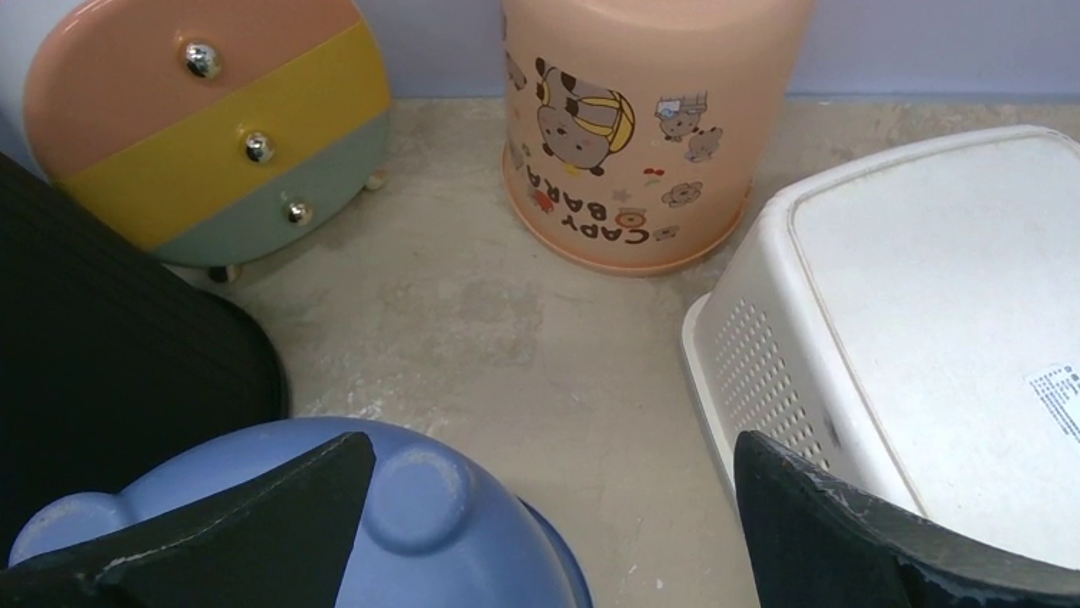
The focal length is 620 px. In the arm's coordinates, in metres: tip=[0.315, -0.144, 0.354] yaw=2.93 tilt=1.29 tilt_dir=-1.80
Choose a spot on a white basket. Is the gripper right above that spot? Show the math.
White basket: pixel (954, 277)
Spot straight below the gripper: (553, 574)
Offset right in the picture ≈ 0.224 m
Offset up in the picture ≈ 0.140 m
Picture right, in the arm's axes = (cos(yaw), sin(yaw)) = (cos(2.93), sin(2.93)) = (-0.978, 0.210)
Picture up, in the arm's axes = (-sin(yaw), cos(yaw)) = (-0.210, -0.978)
Move = offset right × picture right + offset up × picture up = 0.224 × (-0.978, 0.210) + 0.140 × (-0.210, -0.978) = (-0.248, -0.090) m
New position = tip + move = (0.315, -0.144) + (-0.248, -0.090) = (0.067, -0.234) m
Length of the move = √((-0.248)² + (-0.090)²) = 0.264 m
Lined up (within 0.02 m)? 0.264 ≥ 0.02, so no
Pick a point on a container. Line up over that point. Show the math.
Container: pixel (646, 73)
Spot straight below the gripper: (553, 574)
Offset right in the picture ≈ 0.049 m
Offset up in the picture ≈ 0.257 m
Picture right, in the arm's axes = (cos(yaw), sin(yaw)) = (cos(2.93), sin(2.93)) = (-0.978, 0.210)
Picture up, in the arm's axes = (-sin(yaw), cos(yaw)) = (-0.210, -0.978)
Move = offset right × picture right + offset up × picture up = 0.049 × (-0.978, 0.210) + 0.257 × (-0.210, -0.978) = (-0.102, -0.241) m
New position = tip + move = (0.315, -0.144) + (-0.102, -0.241) = (0.213, -0.385) m
Length of the move = √((-0.102)² + (-0.241)²) = 0.262 m
Lined up before moving (within 0.02 m)? 0.262 ≥ 0.02, so no
